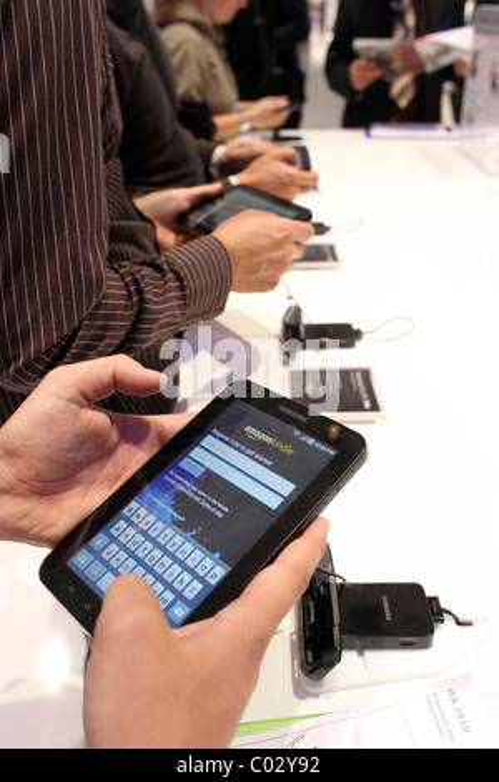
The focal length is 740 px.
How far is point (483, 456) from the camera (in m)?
0.55
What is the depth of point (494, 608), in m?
0.45
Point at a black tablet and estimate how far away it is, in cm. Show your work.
Position in the image: (210, 508)
Edge pixels: (60, 601), (340, 425)
Size in pixels = sqrt((340 - 60)^2 + (601 - 425)^2) = 331 px
True size ≈ 19.3 cm
Distance from the camera = focal length * true size / size in pixels = 740 * 19.3 / 331 = 43.1 cm
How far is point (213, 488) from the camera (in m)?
0.44
